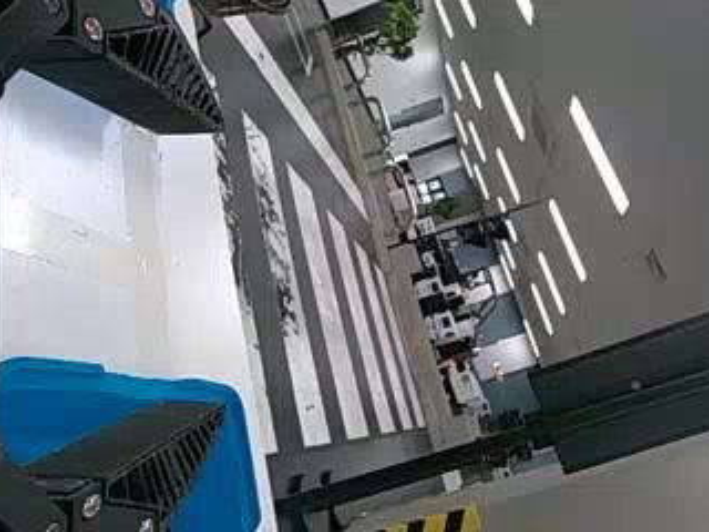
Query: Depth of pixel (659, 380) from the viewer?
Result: about 1.42 m
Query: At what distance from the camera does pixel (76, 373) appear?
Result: about 0.29 m
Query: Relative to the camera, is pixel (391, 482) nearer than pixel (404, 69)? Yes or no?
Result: yes
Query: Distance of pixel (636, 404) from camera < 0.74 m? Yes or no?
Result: no
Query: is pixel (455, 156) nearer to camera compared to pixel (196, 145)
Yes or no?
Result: no
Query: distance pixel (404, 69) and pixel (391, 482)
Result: about 6.84 m
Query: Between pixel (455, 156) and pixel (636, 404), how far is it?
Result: about 6.33 m
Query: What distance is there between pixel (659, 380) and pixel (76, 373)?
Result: about 1.61 m
